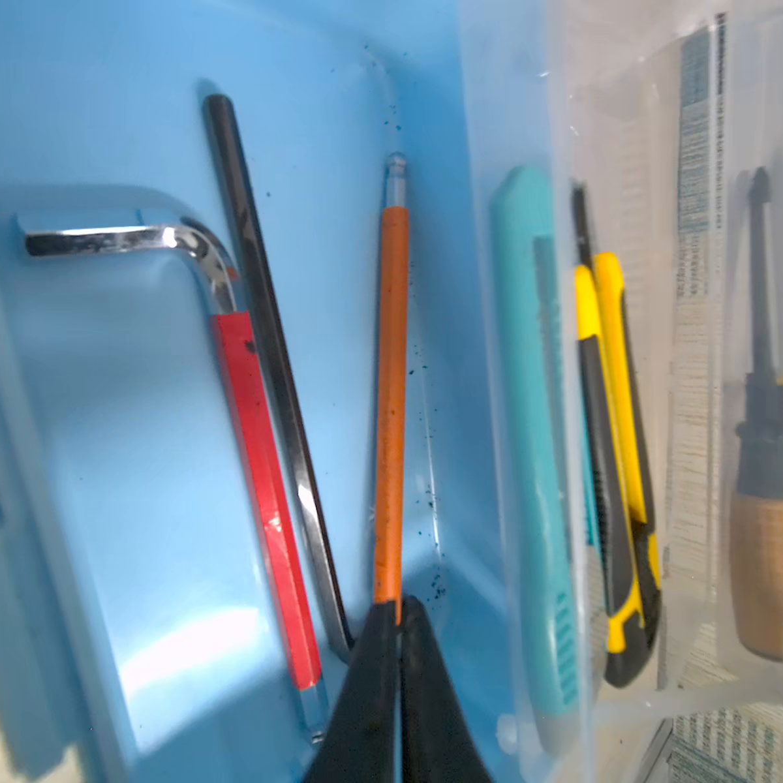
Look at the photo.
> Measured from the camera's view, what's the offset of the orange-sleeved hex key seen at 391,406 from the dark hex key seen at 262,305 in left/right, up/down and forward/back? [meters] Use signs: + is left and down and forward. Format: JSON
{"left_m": -0.041, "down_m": 0.033, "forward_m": 0.040}
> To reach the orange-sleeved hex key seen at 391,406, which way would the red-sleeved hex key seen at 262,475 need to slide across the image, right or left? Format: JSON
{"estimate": "right"}
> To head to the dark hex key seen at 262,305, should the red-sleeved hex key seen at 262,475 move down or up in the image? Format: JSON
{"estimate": "up"}
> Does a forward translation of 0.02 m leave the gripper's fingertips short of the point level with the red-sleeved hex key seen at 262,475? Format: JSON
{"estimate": true}
